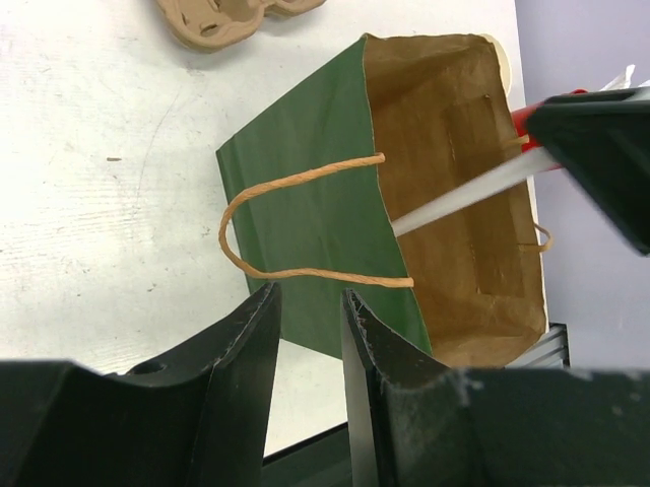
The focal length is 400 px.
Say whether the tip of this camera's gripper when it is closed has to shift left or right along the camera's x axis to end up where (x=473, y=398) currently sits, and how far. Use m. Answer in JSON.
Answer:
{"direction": "right", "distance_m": 0.017}

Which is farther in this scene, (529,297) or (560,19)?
(560,19)

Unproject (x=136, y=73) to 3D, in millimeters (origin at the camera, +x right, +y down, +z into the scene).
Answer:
(-186, -174, 395)

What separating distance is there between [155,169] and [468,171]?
298 millimetres

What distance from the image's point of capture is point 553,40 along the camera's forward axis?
72.7cm

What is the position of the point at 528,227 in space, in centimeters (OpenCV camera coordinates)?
(14.7, -1.5, 28.5)

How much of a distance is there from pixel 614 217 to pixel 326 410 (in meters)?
0.411

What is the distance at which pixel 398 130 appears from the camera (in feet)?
1.172

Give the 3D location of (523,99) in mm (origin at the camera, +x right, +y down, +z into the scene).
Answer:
(376, -278, 741)

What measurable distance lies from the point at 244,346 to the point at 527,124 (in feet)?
0.573

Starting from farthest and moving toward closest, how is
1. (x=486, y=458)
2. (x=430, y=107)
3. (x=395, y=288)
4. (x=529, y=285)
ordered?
(x=430, y=107) → (x=529, y=285) → (x=395, y=288) → (x=486, y=458)

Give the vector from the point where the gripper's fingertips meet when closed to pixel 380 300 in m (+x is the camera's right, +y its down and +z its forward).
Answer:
(0.040, 0.015, 0.092)

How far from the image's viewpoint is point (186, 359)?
0.260 feet

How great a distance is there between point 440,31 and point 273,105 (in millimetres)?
460

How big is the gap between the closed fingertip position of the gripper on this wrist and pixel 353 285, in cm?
11.3

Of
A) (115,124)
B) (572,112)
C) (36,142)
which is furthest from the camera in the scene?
(115,124)

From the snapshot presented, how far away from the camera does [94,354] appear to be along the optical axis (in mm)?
371

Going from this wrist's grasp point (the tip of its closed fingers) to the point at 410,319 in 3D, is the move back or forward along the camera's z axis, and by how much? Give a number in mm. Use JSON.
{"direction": "forward", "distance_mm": 76}

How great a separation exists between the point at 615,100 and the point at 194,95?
0.377 meters

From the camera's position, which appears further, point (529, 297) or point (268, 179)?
point (268, 179)

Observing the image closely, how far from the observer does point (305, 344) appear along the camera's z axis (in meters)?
0.359

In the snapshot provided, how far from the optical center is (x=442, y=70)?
0.295 m

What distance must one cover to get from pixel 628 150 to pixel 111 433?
20.7cm

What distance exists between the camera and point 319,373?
498mm

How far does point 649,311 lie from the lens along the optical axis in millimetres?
676

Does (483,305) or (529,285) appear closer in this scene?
(529,285)

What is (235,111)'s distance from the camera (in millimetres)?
448
